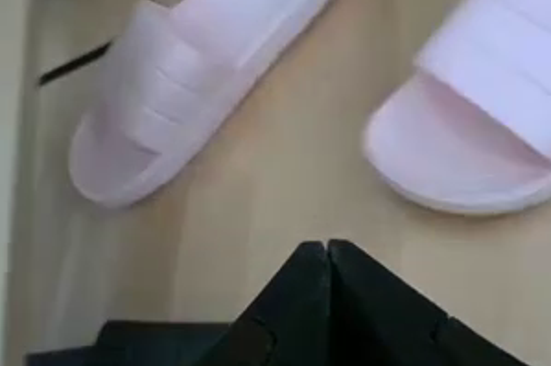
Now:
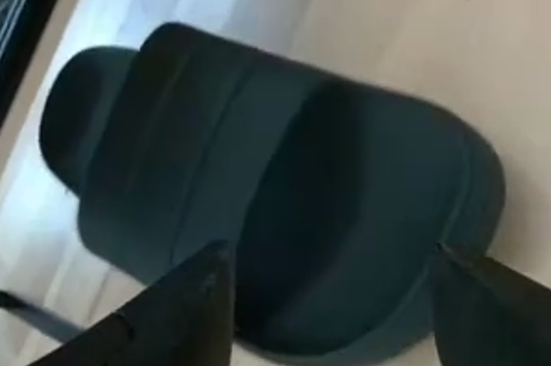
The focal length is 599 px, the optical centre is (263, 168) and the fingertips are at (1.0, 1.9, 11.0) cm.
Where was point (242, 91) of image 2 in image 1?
[181, 354]
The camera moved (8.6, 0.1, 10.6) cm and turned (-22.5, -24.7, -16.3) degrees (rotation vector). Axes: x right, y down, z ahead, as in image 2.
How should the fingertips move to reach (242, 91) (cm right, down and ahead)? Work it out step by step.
In image 1: (181, 354)
Lens distortion: small
With the camera's turn undone = (181, 354) rotated by (22.5, 24.7, 16.3) degrees = (428, 122)
Disparity in x = 428 - 242 = 186 px
Pixels from centre = 428 - 263 = 165 px
Depth = (focal length * move right - pixels from centre * move ahead) / disparity = (599 * 8.6 - 165 * 10.6) / 186 = (5151.4 - 1749) / 186 = 3402.4 / 186 = 18.3 cm
Right of the camera = (x - centre x) * depth / focal length = (242 - 263) * 18.3 / 599 = -0.6 cm
Down from the camera = (y - centre y) * depth / focal length = (91 - 168) * 18.3 / 599 = -2.4 cm
Offset = (right, down, depth) - fingertips = (-0.6, -2.4, 18.3) - (1.0, 1.9, 11.0) = (-1.6, -4.3, 7.3) cm
Between the fingers? no
